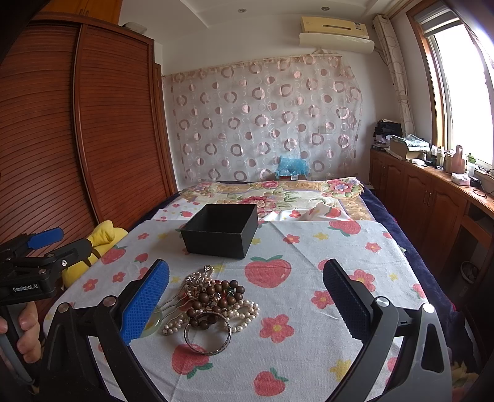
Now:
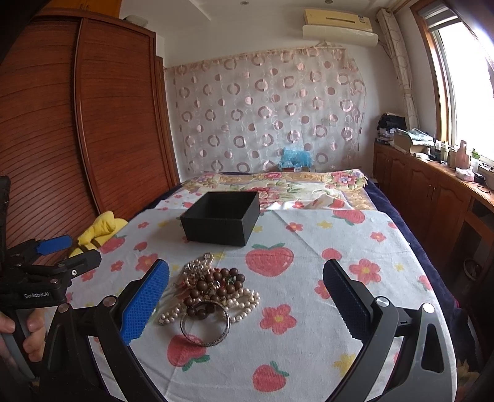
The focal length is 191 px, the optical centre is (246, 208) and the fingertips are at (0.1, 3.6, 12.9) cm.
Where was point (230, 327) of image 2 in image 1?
[231, 336]
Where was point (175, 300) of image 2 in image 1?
[178, 311]
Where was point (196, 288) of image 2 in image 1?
[198, 300]
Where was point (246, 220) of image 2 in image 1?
[245, 234]
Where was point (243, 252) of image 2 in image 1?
[242, 264]
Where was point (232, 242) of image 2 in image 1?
[231, 255]
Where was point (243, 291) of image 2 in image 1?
[243, 302]
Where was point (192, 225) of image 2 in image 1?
[192, 238]
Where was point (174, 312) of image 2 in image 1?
[178, 323]
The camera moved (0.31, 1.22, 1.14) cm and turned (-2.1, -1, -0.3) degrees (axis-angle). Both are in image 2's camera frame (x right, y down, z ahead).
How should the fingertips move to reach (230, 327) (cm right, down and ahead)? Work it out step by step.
Same point in image 1: (231, 336)
Lens distortion: too large to triangulate
Estimated depth ≈ 19.9 cm
Right of the camera ≈ -2.0 cm
Down from the camera ≈ 14.5 cm
From the fingertips = (right, down, depth) - fingertips = (-2.0, 14.5, 19.9) - (0.1, 3.6, 12.9) = (-2.1, 10.9, 7.0) cm
Between the fingers? no
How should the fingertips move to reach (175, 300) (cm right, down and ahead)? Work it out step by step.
Same point in image 1: (178, 311)
Lens distortion: too large to triangulate
Estimated depth ≈ 24.1 cm
Right of the camera ≈ -10.3 cm
Down from the camera ≈ 13.4 cm
From the fingertips = (right, down, depth) - fingertips = (-10.3, 13.4, 24.1) - (0.1, 3.6, 12.9) = (-10.4, 9.8, 11.2) cm
Between the fingers? no
